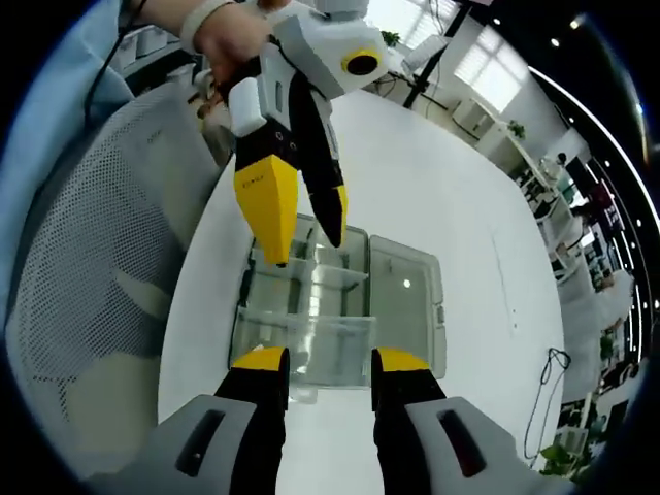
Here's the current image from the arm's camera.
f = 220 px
Depth of the spot at (x=159, y=226) from the viewer? Its depth is about 199 mm.
Give the depth of the spot at (x=246, y=109) relative to the camera. 78 mm.
closer to camera: the spot at (x=440, y=152) or the spot at (x=191, y=251)? It's the spot at (x=191, y=251).
Which one is more in the foreground, the spot at (x=198, y=277) or the spot at (x=259, y=174)? Pretty sure it's the spot at (x=259, y=174).
